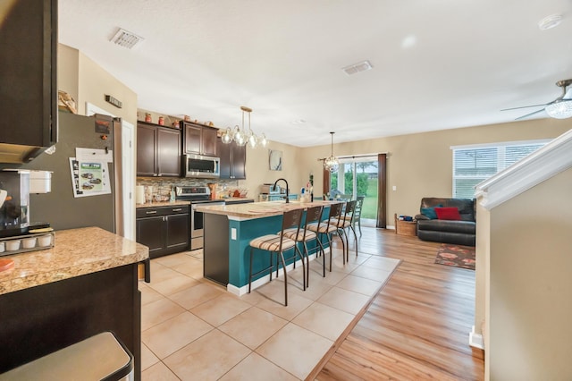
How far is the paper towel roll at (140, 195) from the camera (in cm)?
385.4
